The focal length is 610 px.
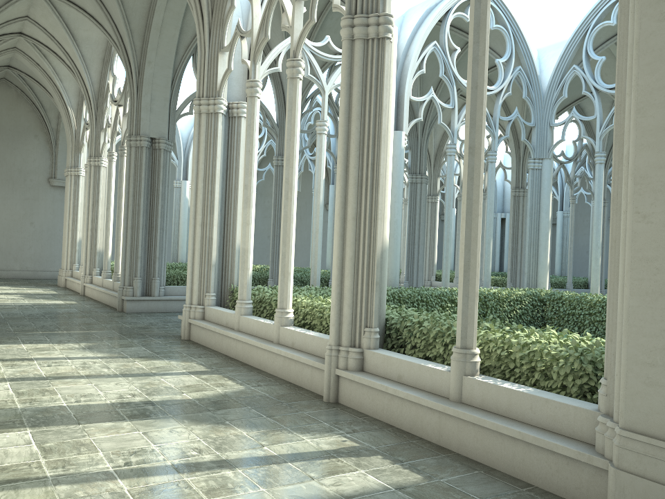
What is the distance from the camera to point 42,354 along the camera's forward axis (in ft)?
27.7

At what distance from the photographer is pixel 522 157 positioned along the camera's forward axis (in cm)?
2125

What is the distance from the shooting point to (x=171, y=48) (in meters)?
14.2

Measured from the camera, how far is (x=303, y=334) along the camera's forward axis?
24.3ft

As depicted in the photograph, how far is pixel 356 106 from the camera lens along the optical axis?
6.43m

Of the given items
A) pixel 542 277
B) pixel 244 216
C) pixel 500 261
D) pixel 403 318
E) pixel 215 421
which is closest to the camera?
pixel 215 421

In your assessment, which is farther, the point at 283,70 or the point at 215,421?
the point at 283,70

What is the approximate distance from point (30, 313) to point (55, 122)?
1407 centimetres

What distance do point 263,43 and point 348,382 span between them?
520 cm

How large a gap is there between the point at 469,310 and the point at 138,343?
6277 millimetres

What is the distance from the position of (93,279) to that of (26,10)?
757 cm

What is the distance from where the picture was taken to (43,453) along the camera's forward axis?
4.52 meters

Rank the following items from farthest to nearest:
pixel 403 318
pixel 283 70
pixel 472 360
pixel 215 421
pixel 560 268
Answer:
pixel 560 268 → pixel 283 70 → pixel 403 318 → pixel 215 421 → pixel 472 360

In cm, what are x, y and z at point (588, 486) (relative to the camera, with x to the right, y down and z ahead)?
(164, 152, 392)

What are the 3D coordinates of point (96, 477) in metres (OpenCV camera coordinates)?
(-1.57, 1.52, 4.10)

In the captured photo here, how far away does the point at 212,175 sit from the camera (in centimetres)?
1030

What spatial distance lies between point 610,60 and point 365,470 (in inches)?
640

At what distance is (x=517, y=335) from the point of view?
18.1 feet

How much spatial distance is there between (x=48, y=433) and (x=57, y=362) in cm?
320

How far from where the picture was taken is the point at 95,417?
5507 millimetres

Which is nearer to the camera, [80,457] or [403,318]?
[80,457]

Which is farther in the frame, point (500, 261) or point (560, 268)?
point (500, 261)

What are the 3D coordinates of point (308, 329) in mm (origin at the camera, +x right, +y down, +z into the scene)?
(-313, 1071, 8197)
